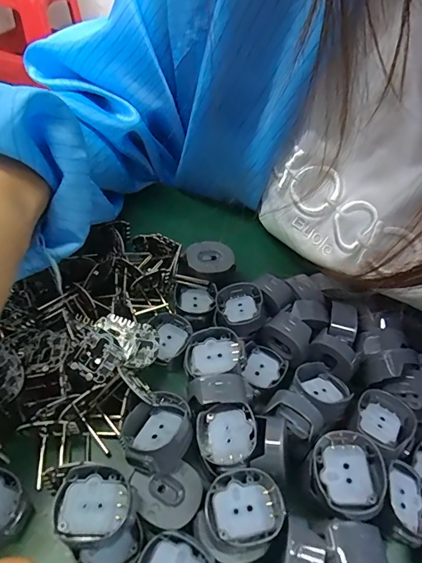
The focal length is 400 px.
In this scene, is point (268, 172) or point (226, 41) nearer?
point (226, 41)

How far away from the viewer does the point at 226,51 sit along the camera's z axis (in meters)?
0.204

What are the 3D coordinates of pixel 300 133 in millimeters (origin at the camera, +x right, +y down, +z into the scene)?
(48, -80, 216)

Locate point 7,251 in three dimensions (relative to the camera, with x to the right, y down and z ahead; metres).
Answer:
(-0.071, -0.010, 0.139)

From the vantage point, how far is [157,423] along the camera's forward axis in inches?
6.68

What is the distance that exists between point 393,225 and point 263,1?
0.389 ft

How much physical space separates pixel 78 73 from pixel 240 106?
0.362 ft

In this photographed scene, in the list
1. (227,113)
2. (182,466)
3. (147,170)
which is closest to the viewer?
(182,466)

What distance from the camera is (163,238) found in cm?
23.8

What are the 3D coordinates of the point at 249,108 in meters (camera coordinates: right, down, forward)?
(0.022, -0.096, 0.223)

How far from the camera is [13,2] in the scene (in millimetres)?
1522

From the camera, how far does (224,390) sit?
17.5 centimetres

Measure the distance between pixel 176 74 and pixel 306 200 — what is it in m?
0.113

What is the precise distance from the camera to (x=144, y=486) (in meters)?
0.156

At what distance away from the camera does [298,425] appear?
0.172 meters

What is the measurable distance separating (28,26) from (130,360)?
188.4 centimetres

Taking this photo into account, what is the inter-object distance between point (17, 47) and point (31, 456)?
224.6cm

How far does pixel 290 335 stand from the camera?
203 millimetres

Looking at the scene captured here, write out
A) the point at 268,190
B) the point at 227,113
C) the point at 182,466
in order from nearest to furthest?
1. the point at 182,466
2. the point at 227,113
3. the point at 268,190

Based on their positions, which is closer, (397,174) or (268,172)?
(397,174)

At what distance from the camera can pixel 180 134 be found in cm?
29.1

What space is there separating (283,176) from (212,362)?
0.386 feet

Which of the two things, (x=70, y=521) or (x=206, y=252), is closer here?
(x=70, y=521)
